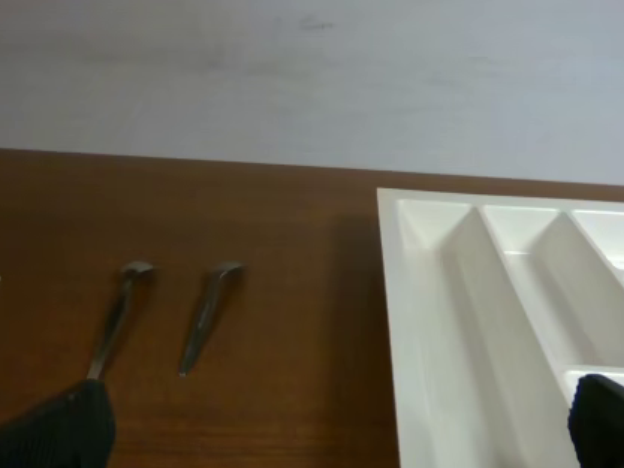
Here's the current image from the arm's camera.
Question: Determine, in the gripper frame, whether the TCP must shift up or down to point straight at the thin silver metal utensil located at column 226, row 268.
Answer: down

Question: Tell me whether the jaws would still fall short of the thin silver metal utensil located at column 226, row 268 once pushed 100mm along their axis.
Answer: yes

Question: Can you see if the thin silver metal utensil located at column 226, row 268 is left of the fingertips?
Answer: yes

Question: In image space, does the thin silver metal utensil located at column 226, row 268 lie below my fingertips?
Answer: no

